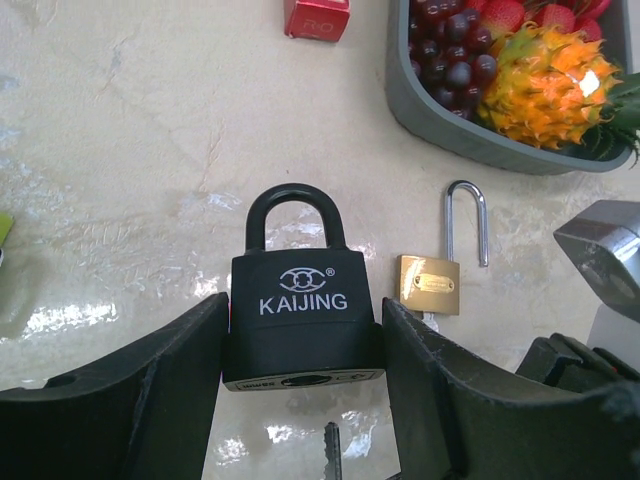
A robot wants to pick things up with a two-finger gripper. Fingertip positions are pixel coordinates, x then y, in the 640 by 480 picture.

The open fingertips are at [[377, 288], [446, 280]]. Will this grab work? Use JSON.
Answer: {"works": false, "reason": "finger_hits_object"}

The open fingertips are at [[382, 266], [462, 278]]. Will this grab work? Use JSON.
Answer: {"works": true}

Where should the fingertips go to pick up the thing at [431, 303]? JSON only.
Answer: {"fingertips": [[382, 280], [462, 291]]}

